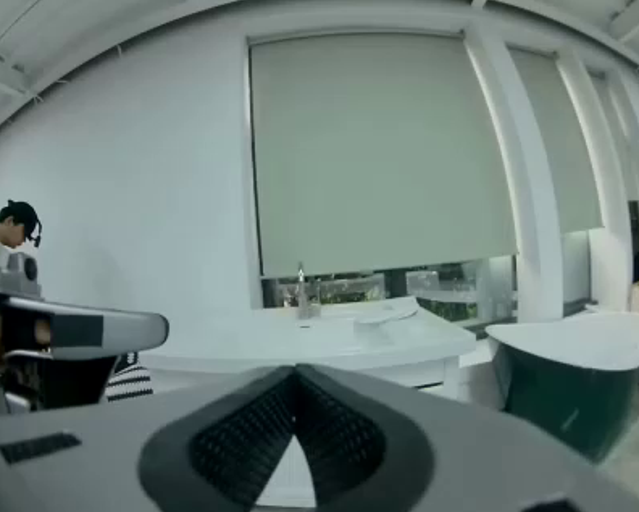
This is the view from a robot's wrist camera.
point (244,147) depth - 3.8 ft
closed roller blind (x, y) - (375,151)
